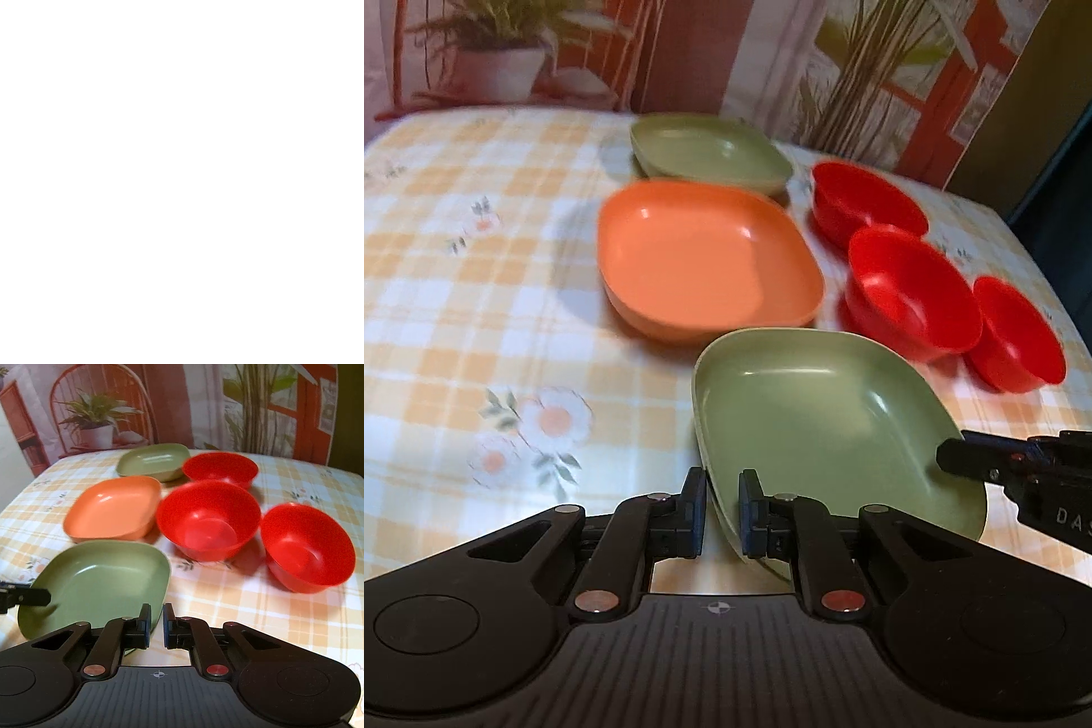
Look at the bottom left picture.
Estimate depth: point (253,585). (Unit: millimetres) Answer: 222
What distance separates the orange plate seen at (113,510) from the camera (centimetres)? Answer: 33.3
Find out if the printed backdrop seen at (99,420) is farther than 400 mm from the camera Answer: yes
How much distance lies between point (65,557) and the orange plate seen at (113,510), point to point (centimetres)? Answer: 14.7
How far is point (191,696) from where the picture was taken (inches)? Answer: 1.7
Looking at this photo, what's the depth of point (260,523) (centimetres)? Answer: 21.3
